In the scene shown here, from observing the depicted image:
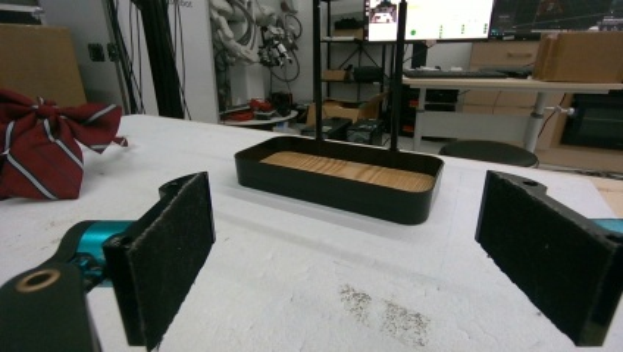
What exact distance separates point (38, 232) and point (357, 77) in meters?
2.976

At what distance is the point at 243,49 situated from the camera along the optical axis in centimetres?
280.1

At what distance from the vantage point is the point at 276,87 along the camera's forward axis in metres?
3.662

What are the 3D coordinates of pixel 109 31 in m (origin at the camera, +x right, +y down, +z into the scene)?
(-1.227, -0.872, 1.918)

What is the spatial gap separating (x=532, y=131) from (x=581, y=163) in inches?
31.35

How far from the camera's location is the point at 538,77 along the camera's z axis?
130.3 cm

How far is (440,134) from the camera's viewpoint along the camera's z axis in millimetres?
1831

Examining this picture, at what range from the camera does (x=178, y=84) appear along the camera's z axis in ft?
4.754

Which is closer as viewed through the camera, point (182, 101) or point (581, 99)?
point (182, 101)

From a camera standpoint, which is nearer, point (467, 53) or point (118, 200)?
point (118, 200)

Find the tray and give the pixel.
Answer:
(341,182)

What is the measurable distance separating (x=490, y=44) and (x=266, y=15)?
208.0cm

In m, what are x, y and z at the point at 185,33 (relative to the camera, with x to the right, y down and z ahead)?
(-0.892, -1.007, 2.246)

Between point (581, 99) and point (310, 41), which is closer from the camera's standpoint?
point (581, 99)

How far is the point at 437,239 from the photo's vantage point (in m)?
0.236

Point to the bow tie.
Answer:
[44,150]

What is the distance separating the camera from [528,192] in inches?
3.14

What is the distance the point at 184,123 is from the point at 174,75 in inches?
37.71

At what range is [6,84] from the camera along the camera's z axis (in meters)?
1.493
